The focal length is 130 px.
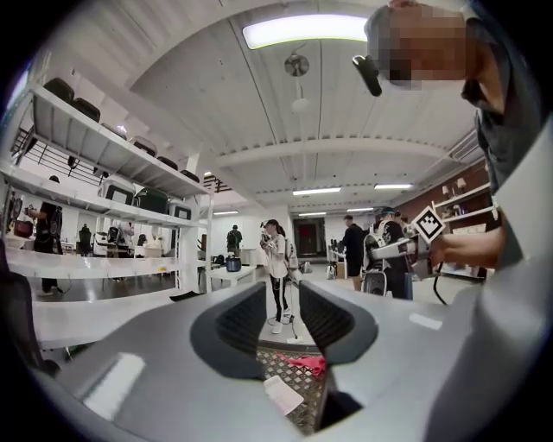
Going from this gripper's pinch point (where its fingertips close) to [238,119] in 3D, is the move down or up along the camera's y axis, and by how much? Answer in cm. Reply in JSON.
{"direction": "up", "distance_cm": 146.1}

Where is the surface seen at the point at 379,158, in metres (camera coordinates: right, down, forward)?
(2.239, -1.335, 2.279)

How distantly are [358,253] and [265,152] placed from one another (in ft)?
8.048

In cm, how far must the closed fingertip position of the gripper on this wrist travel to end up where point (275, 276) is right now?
174.9

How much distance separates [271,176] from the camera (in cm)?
323.7

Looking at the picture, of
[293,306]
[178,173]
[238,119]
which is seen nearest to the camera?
[178,173]

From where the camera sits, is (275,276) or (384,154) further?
(384,154)

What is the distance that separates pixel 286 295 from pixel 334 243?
11.458 feet

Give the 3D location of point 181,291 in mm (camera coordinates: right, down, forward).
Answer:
(-1200, 908, 1269)

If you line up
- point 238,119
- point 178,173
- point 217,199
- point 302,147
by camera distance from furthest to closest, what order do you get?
point 217,199, point 302,147, point 238,119, point 178,173

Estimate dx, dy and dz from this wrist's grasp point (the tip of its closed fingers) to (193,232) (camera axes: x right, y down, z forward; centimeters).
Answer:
(-119.7, 14.3, 150.6)

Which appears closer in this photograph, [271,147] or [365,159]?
[271,147]

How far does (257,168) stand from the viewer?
2.860m

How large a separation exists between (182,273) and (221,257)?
3.792 meters

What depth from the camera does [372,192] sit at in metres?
4.028

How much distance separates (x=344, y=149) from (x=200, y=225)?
2.362m

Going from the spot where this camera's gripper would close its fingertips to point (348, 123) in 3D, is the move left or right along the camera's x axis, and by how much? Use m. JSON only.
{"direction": "right", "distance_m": 1.066}

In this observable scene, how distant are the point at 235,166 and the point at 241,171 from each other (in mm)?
252

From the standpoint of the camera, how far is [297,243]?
5797 millimetres

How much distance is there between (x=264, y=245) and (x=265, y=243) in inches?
1.38

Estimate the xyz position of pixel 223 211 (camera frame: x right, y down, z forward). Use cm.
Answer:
(-229.9, -31.9, 517.9)

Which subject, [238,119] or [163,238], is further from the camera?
[163,238]

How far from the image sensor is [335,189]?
3032mm

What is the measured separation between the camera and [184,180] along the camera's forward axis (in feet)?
3.577

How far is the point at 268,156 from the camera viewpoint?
210.7cm

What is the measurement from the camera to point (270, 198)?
4.355 meters

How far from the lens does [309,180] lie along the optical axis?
11.401 ft
